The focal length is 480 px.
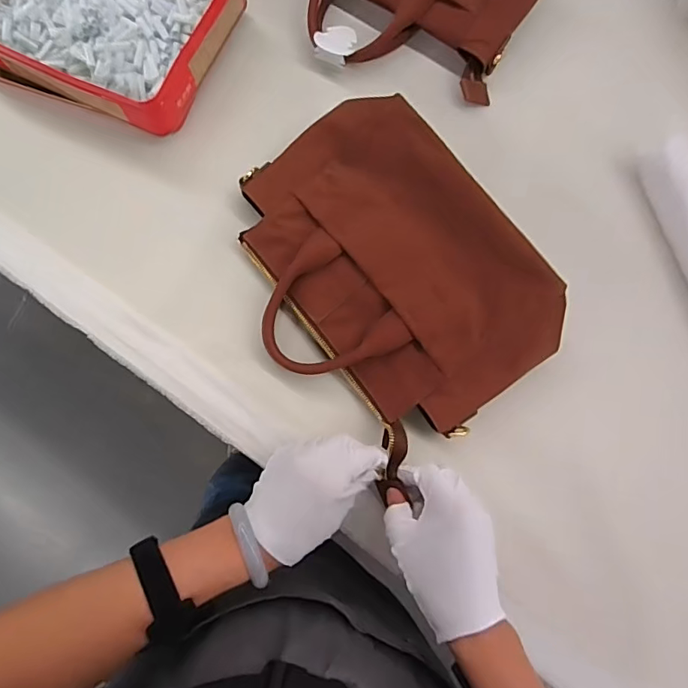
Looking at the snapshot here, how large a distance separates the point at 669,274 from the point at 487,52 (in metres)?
0.297

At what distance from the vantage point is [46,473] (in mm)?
1443

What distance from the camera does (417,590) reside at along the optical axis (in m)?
0.372

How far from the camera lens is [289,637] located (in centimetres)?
36.0

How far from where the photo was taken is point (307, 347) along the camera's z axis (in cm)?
47.0

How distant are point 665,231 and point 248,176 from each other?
1.392 ft

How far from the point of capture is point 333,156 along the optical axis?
0.454 meters

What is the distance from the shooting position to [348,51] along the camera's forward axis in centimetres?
49.5

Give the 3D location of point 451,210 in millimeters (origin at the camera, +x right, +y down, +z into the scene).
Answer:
(93, -121, 431)

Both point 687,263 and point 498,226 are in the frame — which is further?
point 687,263

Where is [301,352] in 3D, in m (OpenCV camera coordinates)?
(-0.045, 0.007, 0.469)

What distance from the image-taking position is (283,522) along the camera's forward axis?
0.373 metres

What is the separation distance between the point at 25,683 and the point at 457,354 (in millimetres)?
385

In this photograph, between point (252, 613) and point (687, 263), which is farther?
point (687, 263)

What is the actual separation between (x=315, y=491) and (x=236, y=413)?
5.24 inches

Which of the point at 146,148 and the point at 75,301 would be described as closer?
the point at 75,301

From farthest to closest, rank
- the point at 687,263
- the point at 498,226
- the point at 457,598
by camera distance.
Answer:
the point at 687,263
the point at 498,226
the point at 457,598

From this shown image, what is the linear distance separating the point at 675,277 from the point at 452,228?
247 mm

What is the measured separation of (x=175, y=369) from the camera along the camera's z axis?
46.6cm

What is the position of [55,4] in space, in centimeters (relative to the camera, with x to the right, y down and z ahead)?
(-30.3, -35.5, 45.4)

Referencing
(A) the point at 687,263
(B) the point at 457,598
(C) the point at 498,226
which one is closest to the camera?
(B) the point at 457,598

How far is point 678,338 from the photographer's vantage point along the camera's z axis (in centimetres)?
50.7

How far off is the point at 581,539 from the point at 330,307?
12.22 inches
